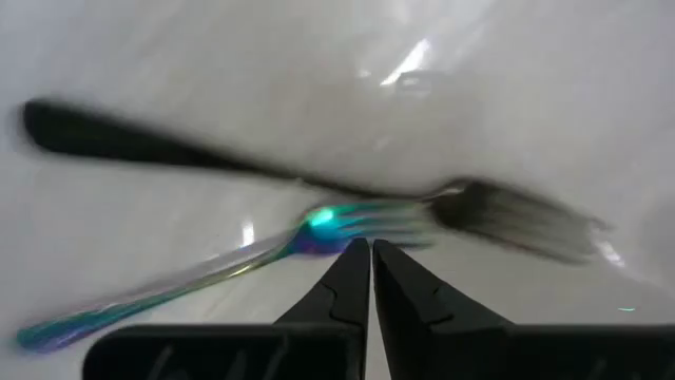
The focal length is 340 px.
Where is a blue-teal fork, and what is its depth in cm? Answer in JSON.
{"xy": [381, 220], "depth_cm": 13.7}
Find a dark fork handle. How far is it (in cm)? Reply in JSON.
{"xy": [69, 130], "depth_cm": 11.0}
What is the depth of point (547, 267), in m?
0.160
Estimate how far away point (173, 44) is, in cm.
10.3
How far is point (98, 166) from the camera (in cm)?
11.6
